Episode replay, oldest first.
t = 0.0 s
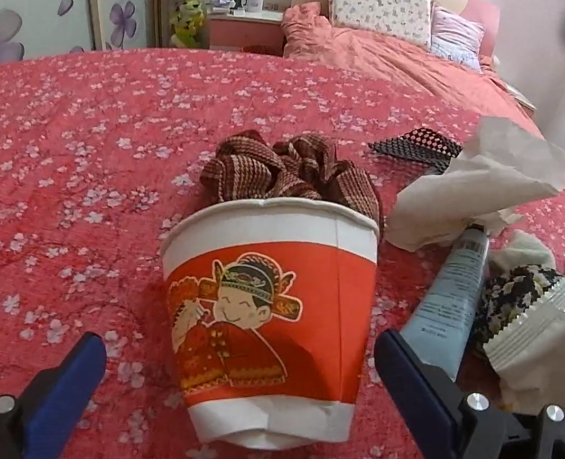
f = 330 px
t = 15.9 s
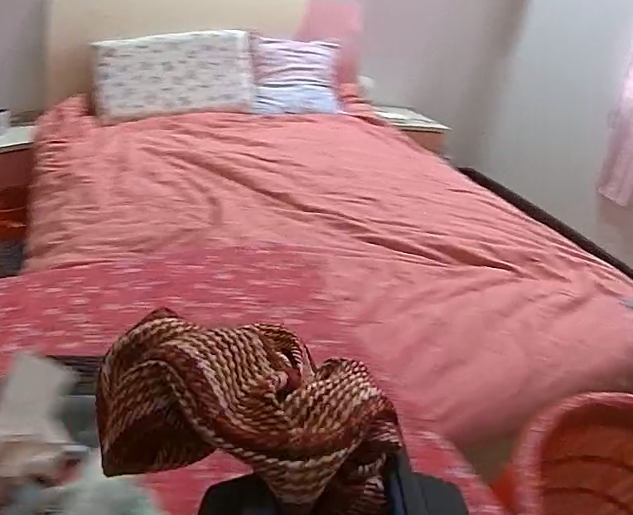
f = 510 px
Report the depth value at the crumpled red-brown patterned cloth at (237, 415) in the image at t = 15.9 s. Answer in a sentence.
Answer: The crumpled red-brown patterned cloth at (237, 415) in the image at t = 15.9 s is at a depth of 9.0 centimetres.
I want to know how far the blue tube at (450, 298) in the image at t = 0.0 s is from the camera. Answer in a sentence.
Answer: Along the camera's viewing axis, the blue tube at (450, 298) in the image at t = 0.0 s is 14.7 centimetres out.
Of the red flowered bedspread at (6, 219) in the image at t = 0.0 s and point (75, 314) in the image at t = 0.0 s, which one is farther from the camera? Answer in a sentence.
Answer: Of the pair point (75, 314) in the image at t = 0.0 s and the red flowered bedspread at (6, 219) in the image at t = 0.0 s, the one farther out is the red flowered bedspread at (6, 219) in the image at t = 0.0 s.
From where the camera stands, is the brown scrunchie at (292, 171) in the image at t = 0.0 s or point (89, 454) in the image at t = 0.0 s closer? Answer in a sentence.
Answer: From the camera's viewpoint, the closer of the brown scrunchie at (292, 171) in the image at t = 0.0 s and point (89, 454) in the image at t = 0.0 s is point (89, 454) in the image at t = 0.0 s.
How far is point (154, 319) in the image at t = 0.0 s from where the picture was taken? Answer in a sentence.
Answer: From the lens, point (154, 319) in the image at t = 0.0 s is about 12.9 centimetres away.
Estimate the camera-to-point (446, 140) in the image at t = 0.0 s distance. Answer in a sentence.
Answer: Relative to the camera, point (446, 140) in the image at t = 0.0 s sits at a depth of 25.4 centimetres.
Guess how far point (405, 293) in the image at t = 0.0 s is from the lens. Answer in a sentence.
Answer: The camera is separated from point (405, 293) in the image at t = 0.0 s by 16.4 centimetres.
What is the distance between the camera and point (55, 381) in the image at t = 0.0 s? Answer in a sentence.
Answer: Point (55, 381) in the image at t = 0.0 s appears at a camera distance of 6.6 centimetres.
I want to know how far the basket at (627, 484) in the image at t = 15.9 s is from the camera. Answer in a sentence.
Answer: The z-distance from the camera to the basket at (627, 484) in the image at t = 15.9 s is 42.8 centimetres.
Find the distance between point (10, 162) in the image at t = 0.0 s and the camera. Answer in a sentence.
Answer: In camera coordinates, point (10, 162) in the image at t = 0.0 s has a depth of 17.6 centimetres.
